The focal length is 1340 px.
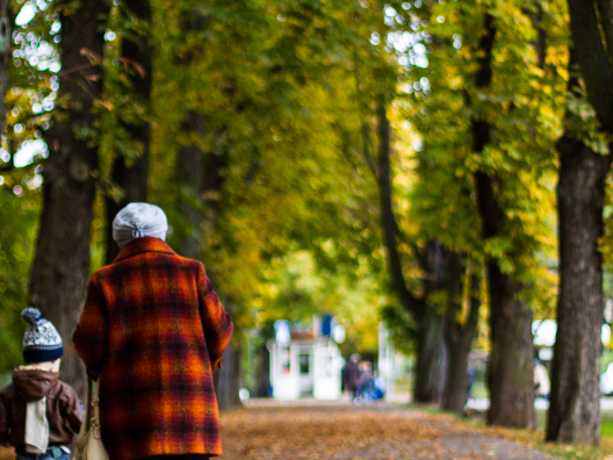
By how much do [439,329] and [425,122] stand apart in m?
14.0

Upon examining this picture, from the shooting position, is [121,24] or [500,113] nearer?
[121,24]

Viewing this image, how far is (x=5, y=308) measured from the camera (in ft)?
74.4

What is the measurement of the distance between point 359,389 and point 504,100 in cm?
3413

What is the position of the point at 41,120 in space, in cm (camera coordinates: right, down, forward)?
(-312, -129, 1582)

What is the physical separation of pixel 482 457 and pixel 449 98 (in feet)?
22.4

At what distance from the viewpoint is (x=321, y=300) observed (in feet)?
175

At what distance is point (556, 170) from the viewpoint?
20.2 m

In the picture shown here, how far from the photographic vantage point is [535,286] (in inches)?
919

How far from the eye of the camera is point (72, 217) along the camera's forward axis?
15.5m

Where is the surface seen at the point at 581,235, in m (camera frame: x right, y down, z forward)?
(3.72, 0.07, 18.06)

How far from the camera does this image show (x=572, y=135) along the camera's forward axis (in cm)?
1797

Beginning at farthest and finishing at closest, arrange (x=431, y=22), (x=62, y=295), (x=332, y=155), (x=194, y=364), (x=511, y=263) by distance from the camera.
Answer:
(x=332, y=155), (x=511, y=263), (x=431, y=22), (x=62, y=295), (x=194, y=364)

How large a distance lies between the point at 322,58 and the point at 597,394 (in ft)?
20.1

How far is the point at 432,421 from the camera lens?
27671 mm

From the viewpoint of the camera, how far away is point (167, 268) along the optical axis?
699 centimetres

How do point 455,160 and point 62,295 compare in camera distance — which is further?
point 455,160

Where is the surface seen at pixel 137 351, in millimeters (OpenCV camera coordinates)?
(-868, 623, 6918)

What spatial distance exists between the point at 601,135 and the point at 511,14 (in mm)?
1992

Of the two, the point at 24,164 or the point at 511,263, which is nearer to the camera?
the point at 24,164

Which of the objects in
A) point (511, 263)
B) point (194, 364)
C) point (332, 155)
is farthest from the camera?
point (332, 155)

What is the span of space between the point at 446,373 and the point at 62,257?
2022cm

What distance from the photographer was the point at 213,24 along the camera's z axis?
1903 centimetres
